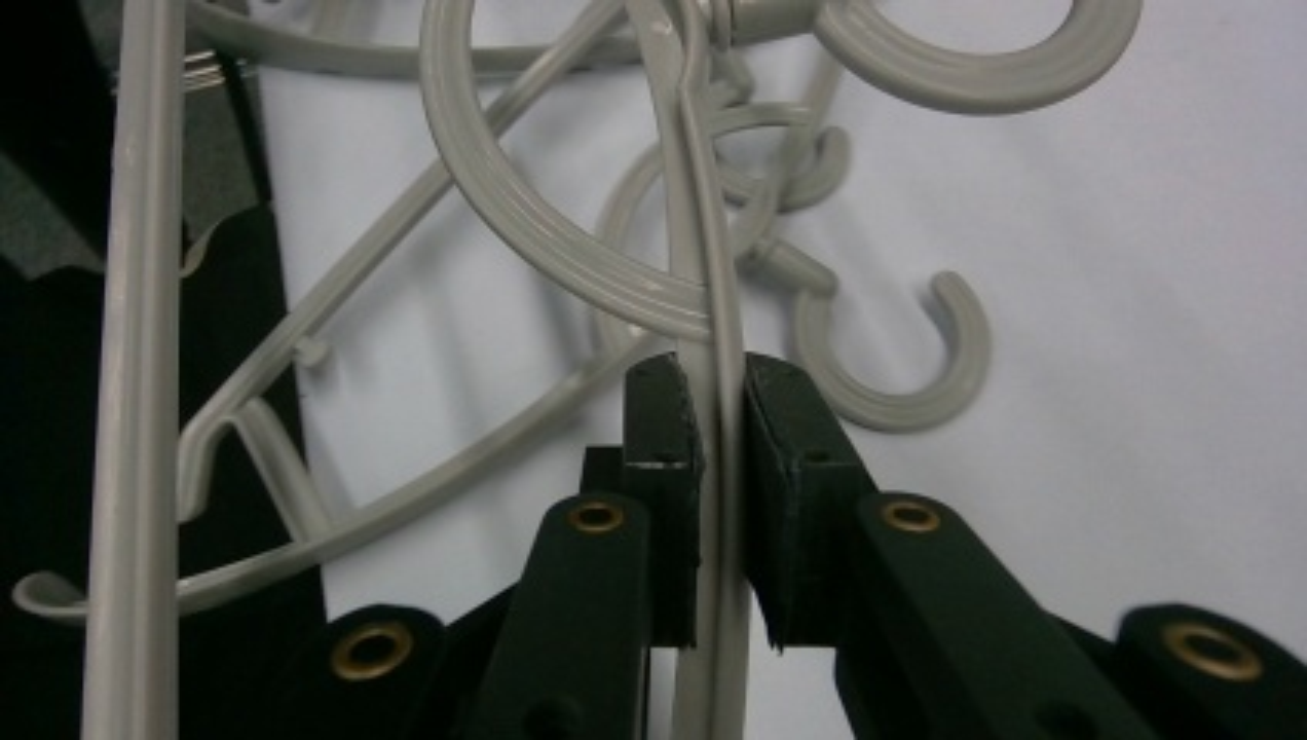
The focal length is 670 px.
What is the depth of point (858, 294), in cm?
22.7
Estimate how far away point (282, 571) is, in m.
0.178
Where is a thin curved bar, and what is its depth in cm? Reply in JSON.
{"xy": [944, 81], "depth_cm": 10.5}
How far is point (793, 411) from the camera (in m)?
0.087
